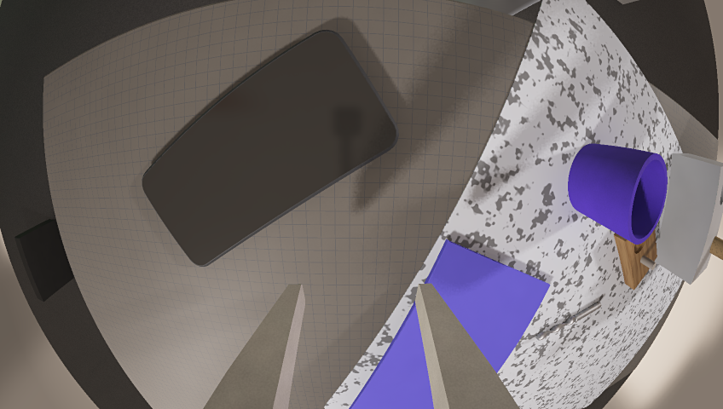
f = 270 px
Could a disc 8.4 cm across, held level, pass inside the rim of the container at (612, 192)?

no

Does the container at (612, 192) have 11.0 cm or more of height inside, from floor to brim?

no

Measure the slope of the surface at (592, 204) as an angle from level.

88°

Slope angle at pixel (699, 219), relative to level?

90°

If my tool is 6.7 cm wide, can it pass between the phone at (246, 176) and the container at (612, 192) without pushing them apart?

yes

